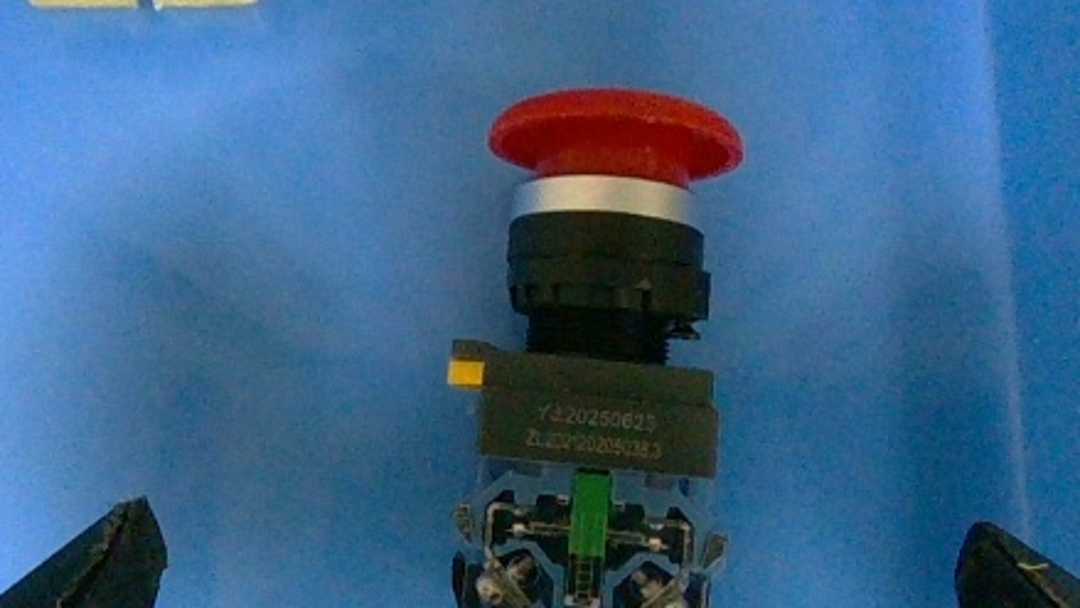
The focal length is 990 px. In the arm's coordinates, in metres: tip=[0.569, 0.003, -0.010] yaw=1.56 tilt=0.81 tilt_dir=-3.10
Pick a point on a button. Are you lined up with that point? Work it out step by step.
Button: pixel (601, 368)
Spot straight below the gripper: (527, 532)
Gap right in the image: about 0.010 m
Gap up in the image: about 0.021 m
Image right, in the arm's axes = (cos(yaw), sin(yaw)) = (cos(1.56), sin(1.56)) = (0.011, 1.000)
Image up, in the arm's axes = (-sin(yaw), cos(yaw)) = (-1.000, 0.011)
Move = gap right * image right + gap up * image up = 0.010 * (0.011, 1.000) + 0.021 * (-1.000, 0.011) = (-0.021, 0.010) m
Goal = tip + move = (0.569, 0.003) + (-0.021, 0.010) = (0.548, 0.013) m
Length of the move = sqrt((-0.021)^2 + 0.010^2) = 0.023 m
Lined up (within 0.02 m)? 0.023 >= 0.02, so no
